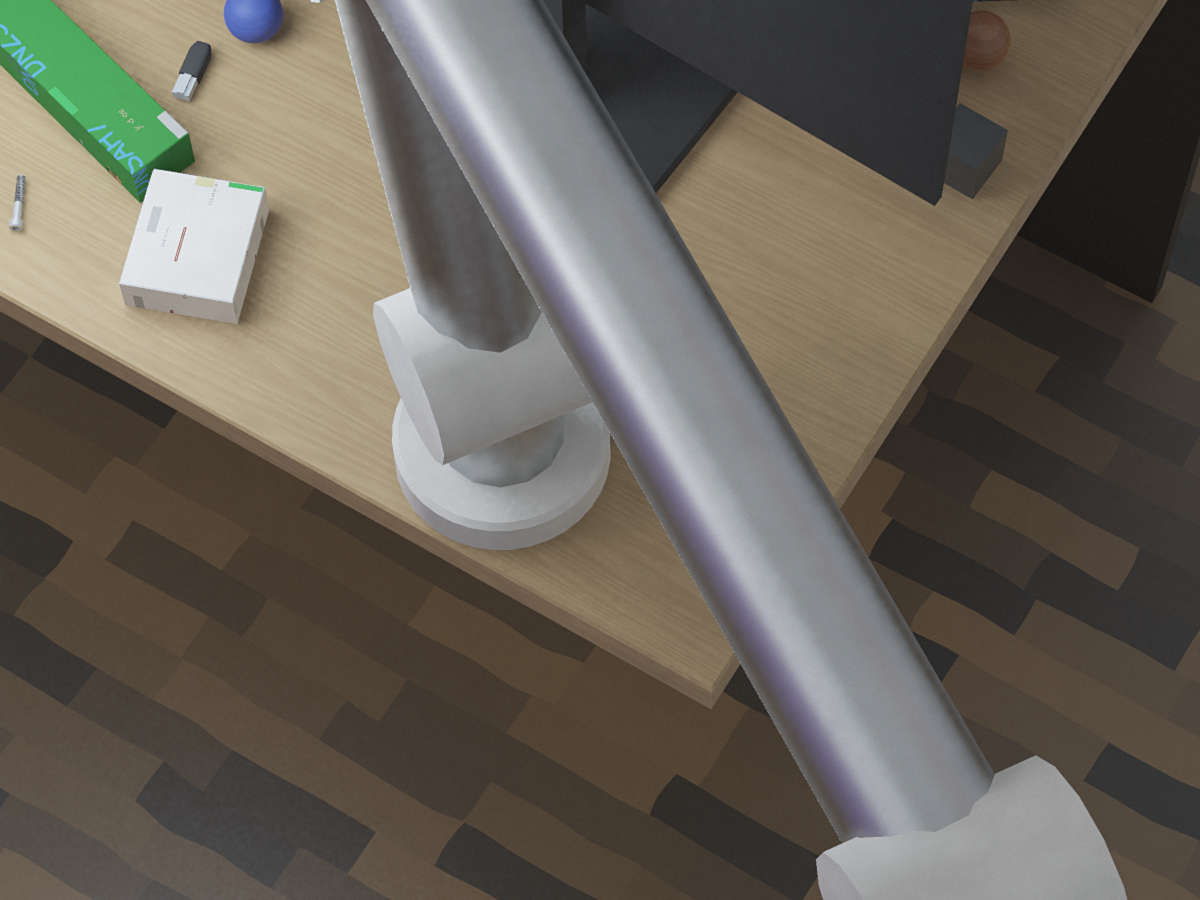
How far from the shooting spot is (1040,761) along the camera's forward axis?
155.4 cm

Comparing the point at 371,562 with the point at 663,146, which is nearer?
the point at 663,146

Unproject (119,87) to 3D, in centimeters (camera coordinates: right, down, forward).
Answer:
(-31.4, -23.7, 218.0)

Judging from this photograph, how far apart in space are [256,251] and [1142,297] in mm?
1029

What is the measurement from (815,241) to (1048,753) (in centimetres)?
71.8

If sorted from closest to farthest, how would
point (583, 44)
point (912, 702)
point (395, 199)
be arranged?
point (912, 702) < point (395, 199) < point (583, 44)

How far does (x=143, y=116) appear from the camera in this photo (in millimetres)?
2170

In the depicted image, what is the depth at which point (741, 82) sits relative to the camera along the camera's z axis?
6.842 ft

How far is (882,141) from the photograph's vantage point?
6.681 feet

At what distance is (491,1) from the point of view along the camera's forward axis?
1.662 meters

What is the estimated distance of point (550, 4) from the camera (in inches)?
82.67

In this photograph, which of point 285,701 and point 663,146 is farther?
point 285,701

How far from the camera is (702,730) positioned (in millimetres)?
2740

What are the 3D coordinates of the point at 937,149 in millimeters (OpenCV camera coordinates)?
(203, -181, 2004)

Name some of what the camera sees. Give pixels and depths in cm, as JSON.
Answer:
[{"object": "plug", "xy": [192, 70], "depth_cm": 221.4}, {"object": "box", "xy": [194, 246], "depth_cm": 213.4}]

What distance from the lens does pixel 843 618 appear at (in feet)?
5.112

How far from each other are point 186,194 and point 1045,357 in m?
0.993

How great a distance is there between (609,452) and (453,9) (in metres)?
0.477
